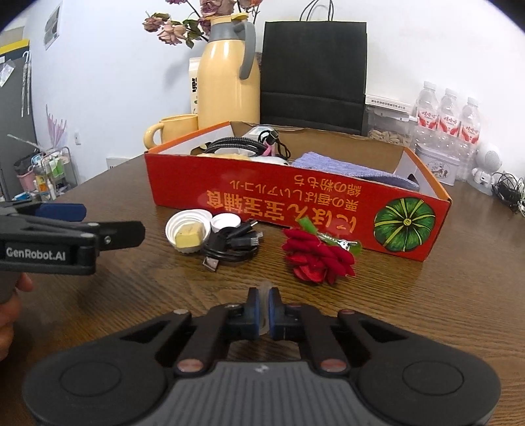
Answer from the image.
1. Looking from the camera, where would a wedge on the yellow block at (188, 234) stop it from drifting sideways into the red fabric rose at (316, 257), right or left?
right
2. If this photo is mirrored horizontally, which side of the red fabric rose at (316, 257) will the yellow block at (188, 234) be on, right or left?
right
